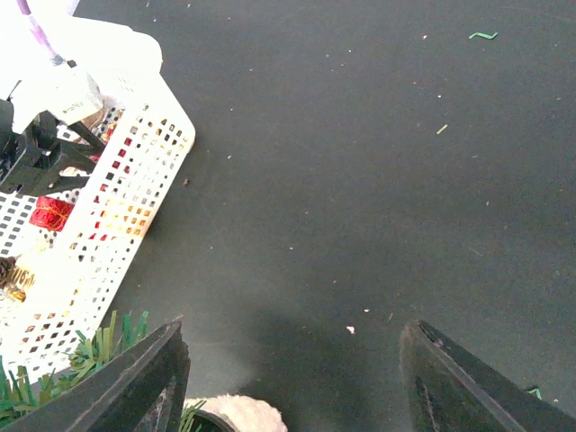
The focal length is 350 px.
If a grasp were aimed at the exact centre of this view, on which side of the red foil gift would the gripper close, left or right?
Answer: right
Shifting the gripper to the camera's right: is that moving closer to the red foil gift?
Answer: no
